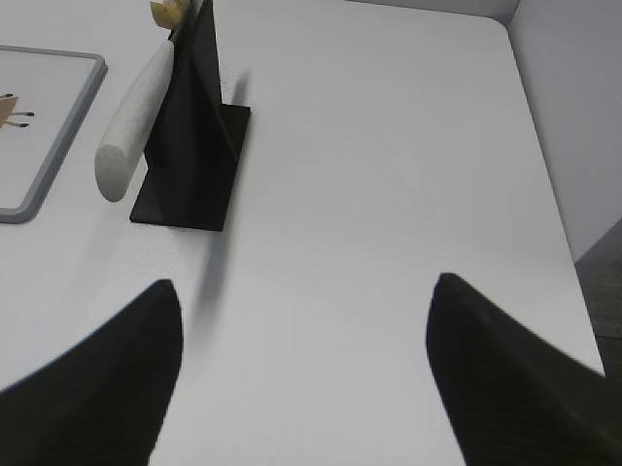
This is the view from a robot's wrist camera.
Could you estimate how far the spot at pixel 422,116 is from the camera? About 505 millimetres from the camera.
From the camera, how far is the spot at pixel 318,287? The camera is 376 millimetres from the spot at pixel 318,287.
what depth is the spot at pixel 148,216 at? About 401 millimetres from the camera.
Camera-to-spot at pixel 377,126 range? Approximately 490 millimetres.
